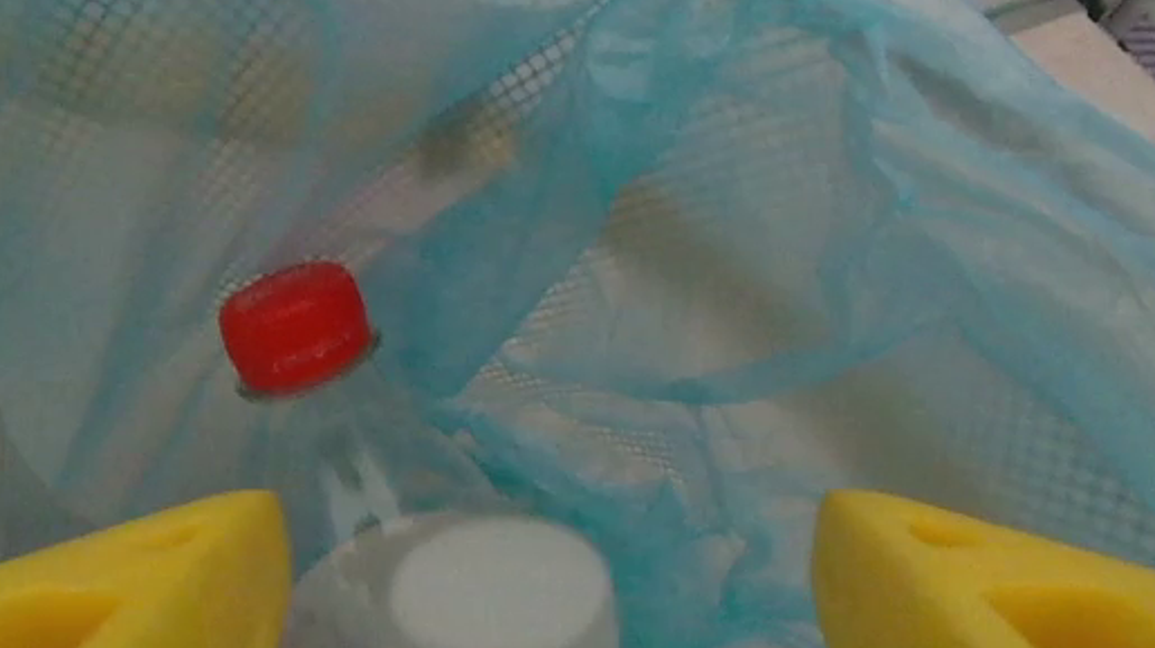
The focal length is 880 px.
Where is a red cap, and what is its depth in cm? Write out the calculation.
Position in the image: (294, 326)
Opposite edges: (227, 351), (365, 305)
Apparent size = sqrt((365 - 227)^2 + (351 - 305)^2) = 145 px
Real size: about 3.0 cm
Distance = focal length * real size / apparent size = 880 * 3.0 / 145 = 18.2 cm
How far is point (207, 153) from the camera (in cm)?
16.2
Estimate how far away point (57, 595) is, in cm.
7.0
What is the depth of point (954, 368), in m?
0.121
